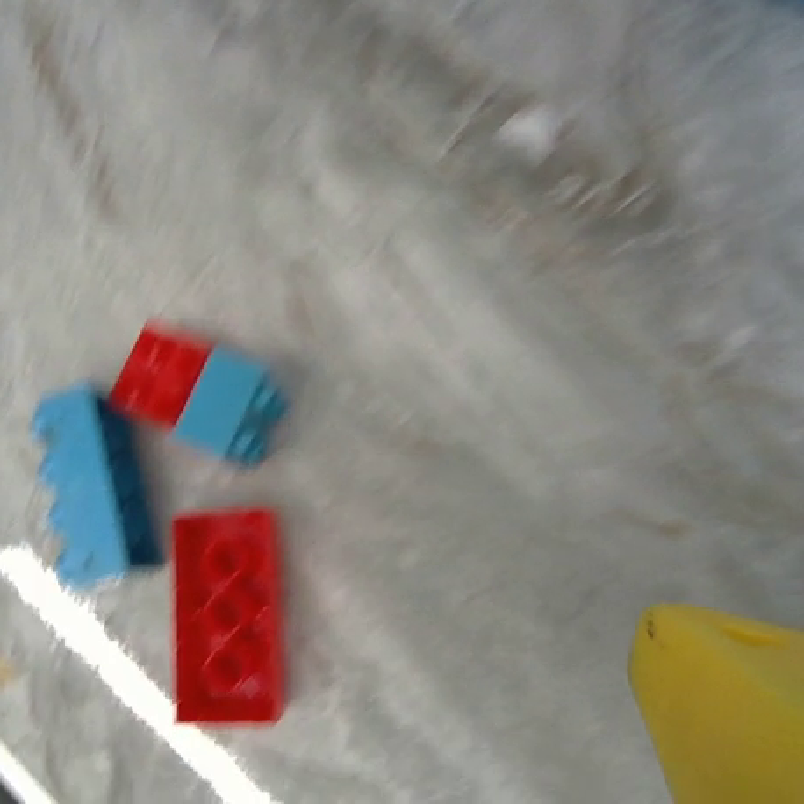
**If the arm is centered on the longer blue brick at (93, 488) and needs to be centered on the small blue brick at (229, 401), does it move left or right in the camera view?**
right

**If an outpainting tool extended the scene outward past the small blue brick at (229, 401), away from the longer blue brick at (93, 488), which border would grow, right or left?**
right

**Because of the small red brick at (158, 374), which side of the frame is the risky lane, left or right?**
left

